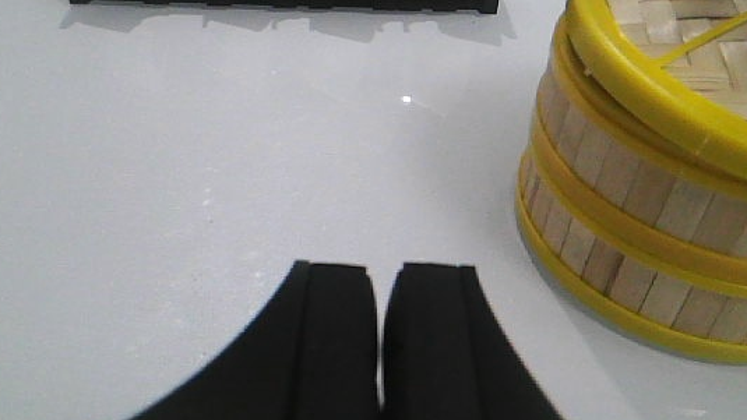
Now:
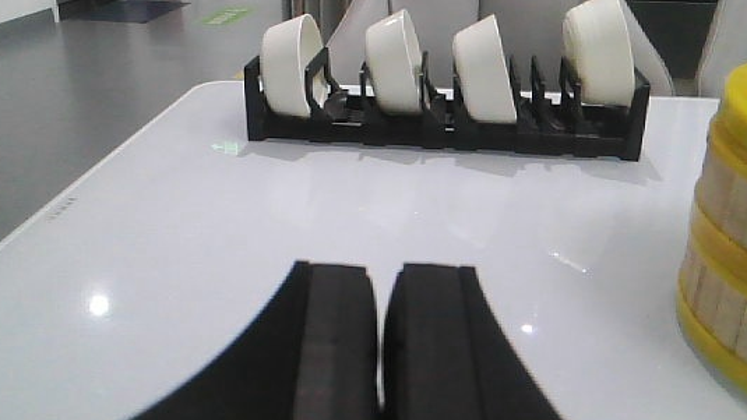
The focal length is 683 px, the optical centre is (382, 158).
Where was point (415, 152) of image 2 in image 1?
[265, 12]
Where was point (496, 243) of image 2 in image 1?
[349, 132]
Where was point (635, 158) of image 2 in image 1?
[493, 10]
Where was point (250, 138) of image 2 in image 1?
[72, 1]
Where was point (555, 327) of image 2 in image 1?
[402, 232]
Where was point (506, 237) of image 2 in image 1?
[359, 124]
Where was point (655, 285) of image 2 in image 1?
[499, 172]
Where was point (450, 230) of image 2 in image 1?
[303, 119]
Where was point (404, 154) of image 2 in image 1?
[253, 15]
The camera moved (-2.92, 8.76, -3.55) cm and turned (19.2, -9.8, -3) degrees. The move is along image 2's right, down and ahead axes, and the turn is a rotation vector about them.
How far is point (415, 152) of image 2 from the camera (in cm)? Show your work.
In image 1: (265, 12)
Lens distortion: small
With the camera's turn undone = (265, 12) rotated by (-19.2, 9.8, 3) degrees = (386, 242)
Shift in y = 242 - 152 = 90 px
Pixels from centre = 242 - 158 = 84 px
Depth = (focal length × move down - pixels from centre × move ahead) / shift = (683 × 8.76 - 84 × (-3.55)) / 90 = (5983.08 - (-298.2)) / 90 = 6281.28 / 90 = 69.8 cm
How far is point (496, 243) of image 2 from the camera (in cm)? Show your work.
In image 1: (349, 132)
Lens distortion: small
With the camera's turn undone = (349, 132) rotated by (-19.2, 9.8, 3) degrees = (464, 370)
Shift in y = 370 - 243 = 127 px
Pixels from centre = 370 - 158 = 212 px
Depth = (focal length × move down - pixels from centre × move ahead) / shift = (683 × 8.76 - 212 × (-3.55)) / 127 = (5983.08 - (-752.6)) / 127 = 6735.68 / 127 = 53.0 cm
